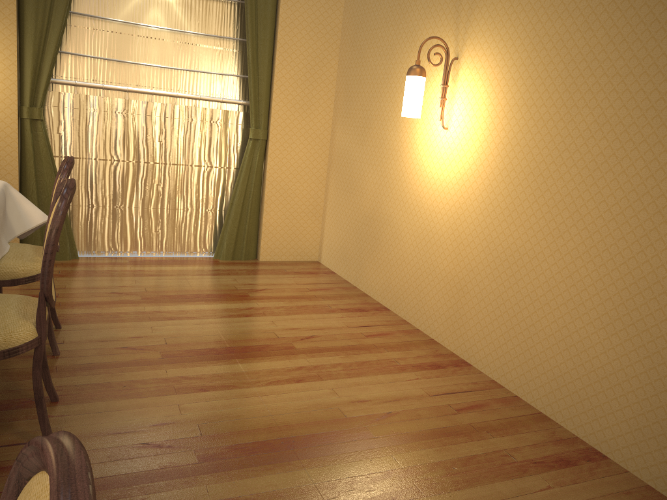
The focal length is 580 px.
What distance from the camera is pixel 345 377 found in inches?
115

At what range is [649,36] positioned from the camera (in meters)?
2.27

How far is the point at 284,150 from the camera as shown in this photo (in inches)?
193

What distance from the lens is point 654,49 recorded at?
2250 mm

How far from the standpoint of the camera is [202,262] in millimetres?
4799

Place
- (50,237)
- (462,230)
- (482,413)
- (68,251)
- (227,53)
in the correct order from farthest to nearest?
(227,53)
(68,251)
(462,230)
(482,413)
(50,237)

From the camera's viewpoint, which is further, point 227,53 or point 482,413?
point 227,53

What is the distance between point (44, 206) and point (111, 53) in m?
1.27

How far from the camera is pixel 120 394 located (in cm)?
251

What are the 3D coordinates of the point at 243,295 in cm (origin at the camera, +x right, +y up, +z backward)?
(-63, -32, -405)

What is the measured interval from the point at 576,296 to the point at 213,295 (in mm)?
2381

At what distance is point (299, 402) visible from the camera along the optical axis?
8.60 feet

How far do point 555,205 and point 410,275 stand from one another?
1.33 m

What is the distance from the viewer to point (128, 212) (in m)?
4.69

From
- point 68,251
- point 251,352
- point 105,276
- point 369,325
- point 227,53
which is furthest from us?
point 227,53

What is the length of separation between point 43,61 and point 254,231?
79.7 inches

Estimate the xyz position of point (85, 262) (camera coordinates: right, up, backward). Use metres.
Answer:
(-1.91, -0.10, -4.43)

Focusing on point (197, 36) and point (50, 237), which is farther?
point (197, 36)

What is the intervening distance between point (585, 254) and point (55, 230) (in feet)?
6.97

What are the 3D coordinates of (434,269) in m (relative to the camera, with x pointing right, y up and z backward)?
(0.63, -0.12, -3.60)

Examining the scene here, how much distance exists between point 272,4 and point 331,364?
302 cm

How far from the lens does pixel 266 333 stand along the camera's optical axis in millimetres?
3397

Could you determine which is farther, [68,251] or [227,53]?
[227,53]
